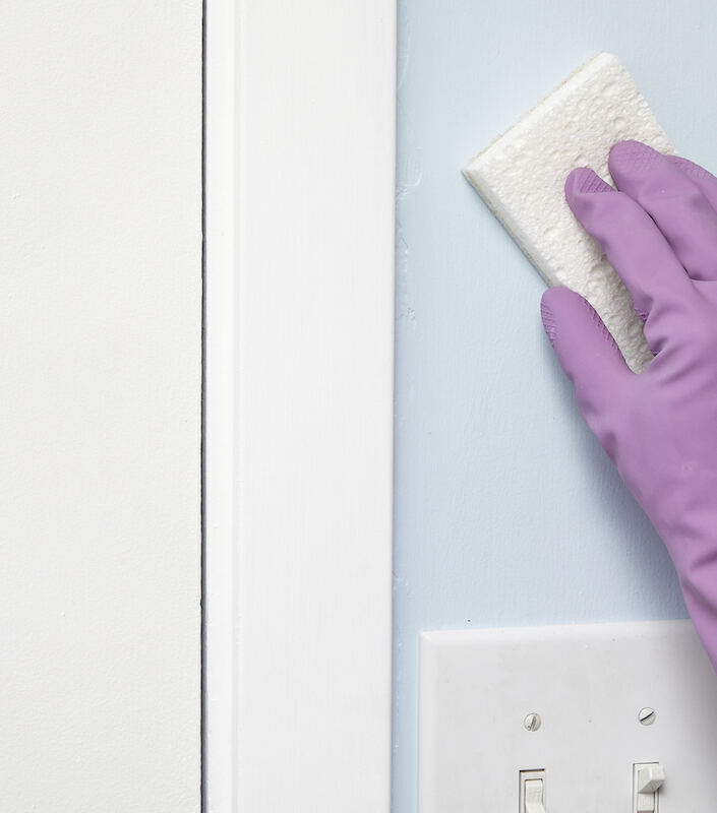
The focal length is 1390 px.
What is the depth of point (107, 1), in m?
0.540
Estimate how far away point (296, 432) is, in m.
0.523
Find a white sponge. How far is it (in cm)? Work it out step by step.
Pixel: (543, 179)
Edges: (564, 81), (638, 371)
Size in pixels = sqrt((638 - 564)**2 + (371 - 81)**2) = 299 px
True size ~ 11.8 cm
Depth = focal length * true size / size in pixels = 1390 * 11.8 / 299 = 54.9 cm
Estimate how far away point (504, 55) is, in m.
0.554
